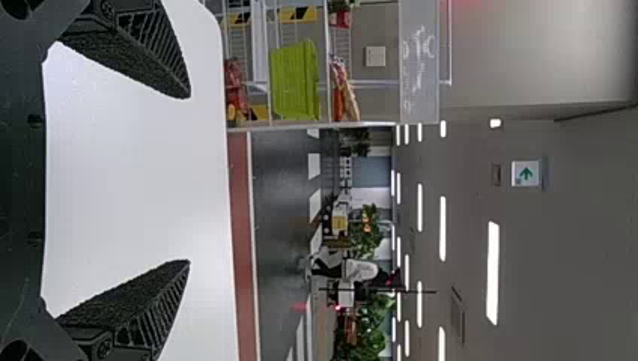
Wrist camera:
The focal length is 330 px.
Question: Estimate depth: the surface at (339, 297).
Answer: About 8.29 m

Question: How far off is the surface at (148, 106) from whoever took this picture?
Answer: About 0.37 m

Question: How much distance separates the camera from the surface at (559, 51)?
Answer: About 1.93 m

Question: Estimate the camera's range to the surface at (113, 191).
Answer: About 0.32 m

